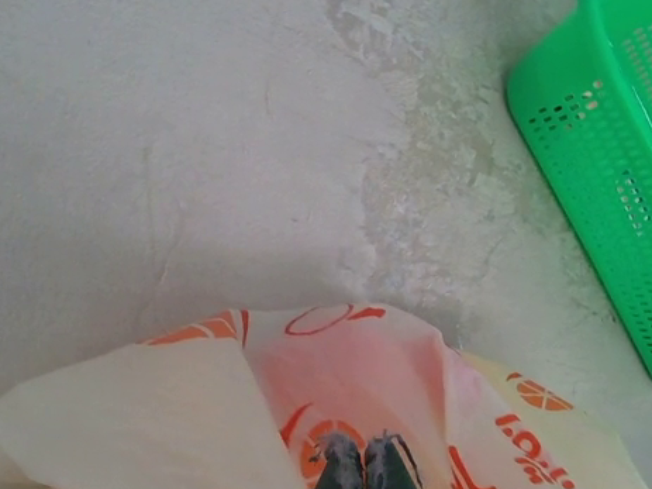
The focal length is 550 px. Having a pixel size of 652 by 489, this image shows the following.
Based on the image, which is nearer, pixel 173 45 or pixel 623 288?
pixel 173 45

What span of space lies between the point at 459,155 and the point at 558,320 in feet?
0.468

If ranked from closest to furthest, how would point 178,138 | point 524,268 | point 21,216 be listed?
point 21,216, point 178,138, point 524,268

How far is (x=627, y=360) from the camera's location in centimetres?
43.3

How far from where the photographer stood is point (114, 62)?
25.9 cm

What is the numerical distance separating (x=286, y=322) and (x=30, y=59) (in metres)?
0.154

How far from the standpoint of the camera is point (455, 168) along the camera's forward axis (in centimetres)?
37.1

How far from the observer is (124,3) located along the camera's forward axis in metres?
0.269

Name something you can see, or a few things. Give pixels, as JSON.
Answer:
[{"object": "printed plastic bag", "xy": [192, 423]}]

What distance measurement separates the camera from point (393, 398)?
0.669 ft

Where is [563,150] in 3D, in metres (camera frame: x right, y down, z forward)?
(0.171, -0.068, 0.389)

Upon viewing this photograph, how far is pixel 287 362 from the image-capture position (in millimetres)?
217

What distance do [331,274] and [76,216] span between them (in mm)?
126

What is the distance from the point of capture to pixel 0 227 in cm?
21.8

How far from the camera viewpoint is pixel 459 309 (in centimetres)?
34.2

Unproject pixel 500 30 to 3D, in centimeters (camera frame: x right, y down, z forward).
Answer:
(14.0, -17.0, 44.0)

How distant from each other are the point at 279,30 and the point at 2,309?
0.203 m
